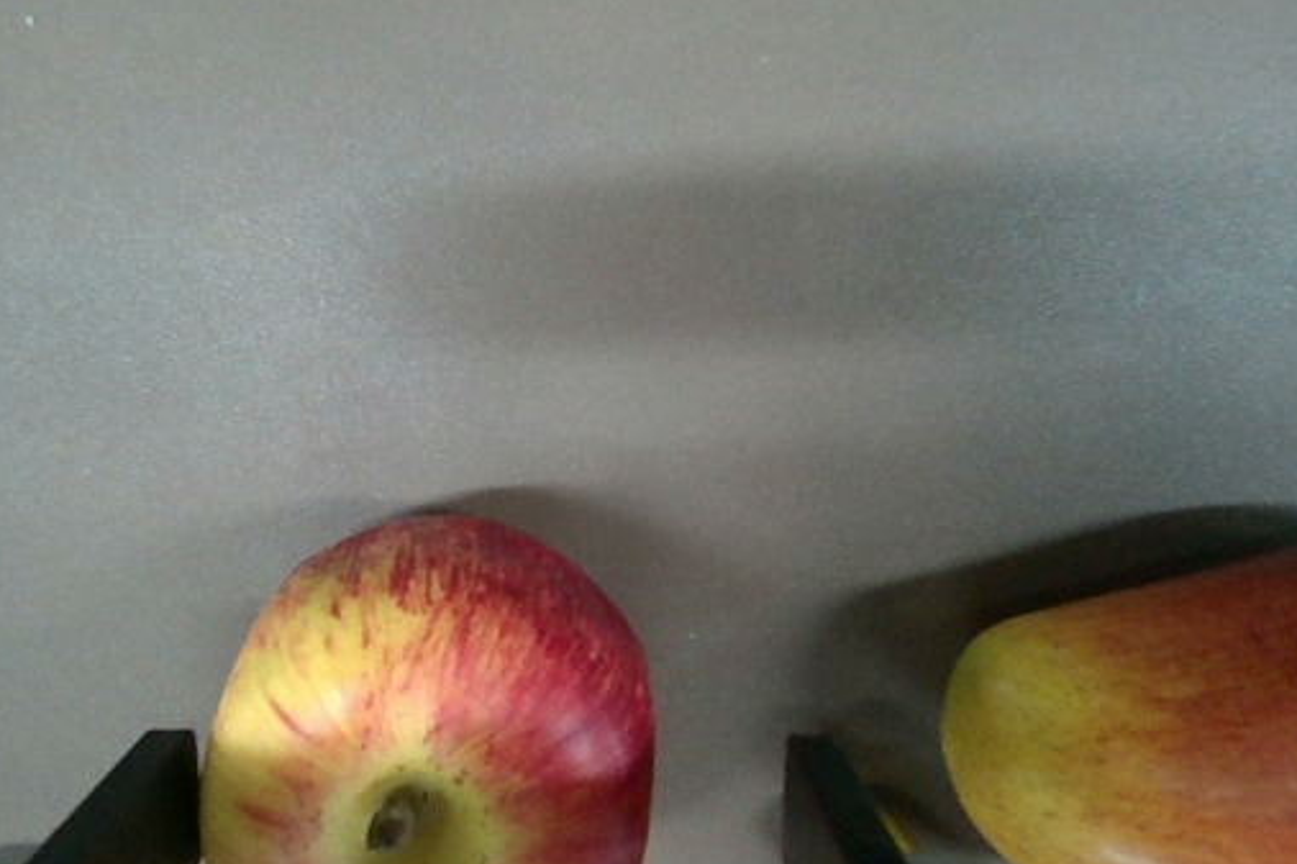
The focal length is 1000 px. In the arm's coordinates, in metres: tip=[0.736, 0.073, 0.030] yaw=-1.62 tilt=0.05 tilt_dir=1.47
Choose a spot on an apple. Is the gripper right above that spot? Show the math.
Apple: pixel (434, 760)
Where the gripper would land: (491, 789)
Gap right in the picture ≈ -0.005 m
Gap up in the picture ≈ 0.018 m
Picture right, in the arm's axes = (cos(yaw), sin(yaw)) = (cos(-1.62), sin(-1.62)) = (-0.049, -0.999)
Picture up, in the arm's axes = (-sin(yaw), cos(yaw)) = (0.999, -0.049)
Move = gap right × picture right + gap up × picture up = -0.005 × (-0.049, -0.999) + 0.018 × (0.999, -0.049) = (0.018, 0.004) m
Goal = tip + move = (0.736, 0.073) + (0.018, 0.004) = (0.754, 0.077) m
Distance to move = √(0.018² + 0.004²) = 0.018 m
Lined up (within 0.02 m)? 0.018 < 0.02, so yes
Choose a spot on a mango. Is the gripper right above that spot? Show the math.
Mango: pixel (1177, 744)
Where the gripper would land: (491, 789)
Gap right in the picture ≈ 0.102 m
Gap up in the picture ≈ 0.014 m
Picture right, in the arm's axes = (cos(yaw), sin(yaw)) = (cos(-1.62), sin(-1.62)) = (-0.049, -0.999)
Picture up, in the arm's axes = (-sin(yaw), cos(yaw)) = (0.999, -0.049)
Move = gap right × picture right + gap up × picture up = 0.102 × (-0.049, -0.999) + 0.014 × (0.999, -0.049) = (0.009, -0.103) m
Goal = tip + move = (0.736, 0.073) + (0.009, -0.103) = (0.745, -0.030) m
Distance to move = √(0.009² + (-0.103)²) = 0.103 m
Lined up (within 0.02 m)? 0.103 ≥ 0.02, so no
